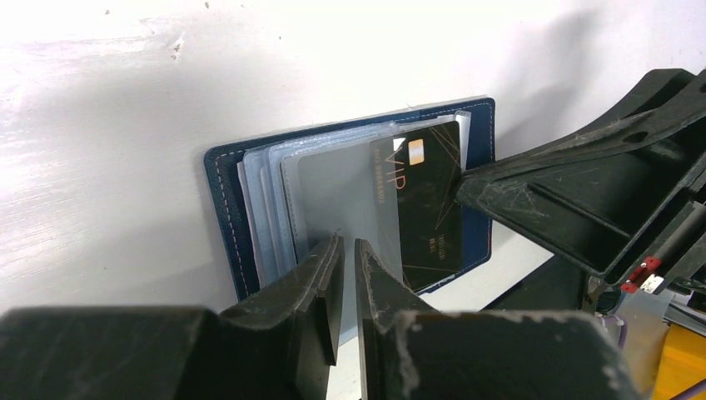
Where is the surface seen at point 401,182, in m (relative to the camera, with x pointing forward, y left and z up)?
(0.168, -0.020, 0.010)

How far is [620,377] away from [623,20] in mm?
344

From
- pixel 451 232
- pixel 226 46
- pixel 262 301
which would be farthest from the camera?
pixel 451 232

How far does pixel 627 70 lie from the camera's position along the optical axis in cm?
30.0

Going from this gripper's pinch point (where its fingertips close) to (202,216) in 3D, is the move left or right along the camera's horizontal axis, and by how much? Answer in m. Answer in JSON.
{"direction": "left", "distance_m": 0.052}

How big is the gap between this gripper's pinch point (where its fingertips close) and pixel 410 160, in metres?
0.05

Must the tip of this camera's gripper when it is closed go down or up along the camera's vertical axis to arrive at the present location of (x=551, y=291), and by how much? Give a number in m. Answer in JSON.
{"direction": "down", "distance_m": 0.062}

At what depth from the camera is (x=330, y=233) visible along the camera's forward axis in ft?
0.50

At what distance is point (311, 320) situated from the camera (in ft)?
0.29

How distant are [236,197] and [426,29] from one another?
4.57 inches

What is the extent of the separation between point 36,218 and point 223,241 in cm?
5.5

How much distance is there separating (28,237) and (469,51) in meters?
0.20

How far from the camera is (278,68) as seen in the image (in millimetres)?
134

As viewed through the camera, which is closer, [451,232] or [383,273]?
[383,273]

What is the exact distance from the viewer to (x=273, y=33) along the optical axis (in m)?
0.13

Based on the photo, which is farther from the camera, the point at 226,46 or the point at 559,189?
the point at 559,189

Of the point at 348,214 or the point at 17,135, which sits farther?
the point at 348,214

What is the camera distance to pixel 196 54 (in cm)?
11.7

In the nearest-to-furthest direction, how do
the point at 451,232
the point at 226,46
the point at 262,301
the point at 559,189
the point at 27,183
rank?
the point at 262,301 < the point at 27,183 < the point at 226,46 < the point at 559,189 < the point at 451,232

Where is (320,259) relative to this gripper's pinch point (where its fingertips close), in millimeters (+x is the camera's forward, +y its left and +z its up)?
(-36, 7, -1)

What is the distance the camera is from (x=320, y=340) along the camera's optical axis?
106 millimetres

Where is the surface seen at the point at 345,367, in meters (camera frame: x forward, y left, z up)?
(0.197, 0.007, -0.090)

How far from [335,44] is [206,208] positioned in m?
0.08

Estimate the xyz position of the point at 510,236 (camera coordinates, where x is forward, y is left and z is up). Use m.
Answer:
(0.260, -0.110, -0.023)

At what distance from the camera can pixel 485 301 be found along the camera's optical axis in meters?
0.26

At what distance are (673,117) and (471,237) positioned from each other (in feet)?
0.36

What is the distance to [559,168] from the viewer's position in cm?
16.8
